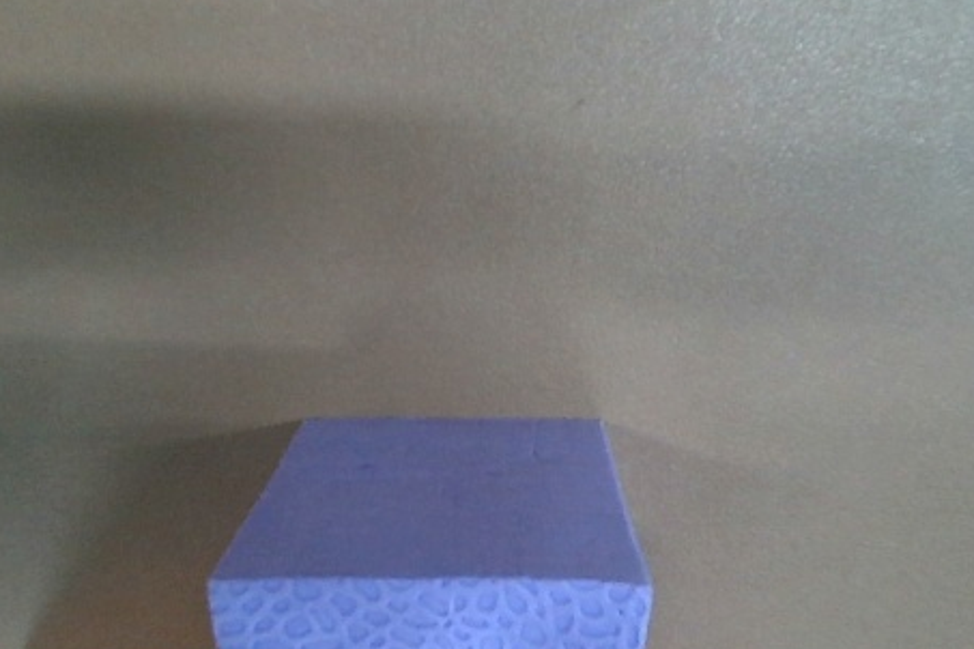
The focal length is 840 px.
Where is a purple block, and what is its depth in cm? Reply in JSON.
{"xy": [431, 596], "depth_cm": 11.1}
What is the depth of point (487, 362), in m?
0.162
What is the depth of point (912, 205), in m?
0.154
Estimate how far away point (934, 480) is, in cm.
17.0
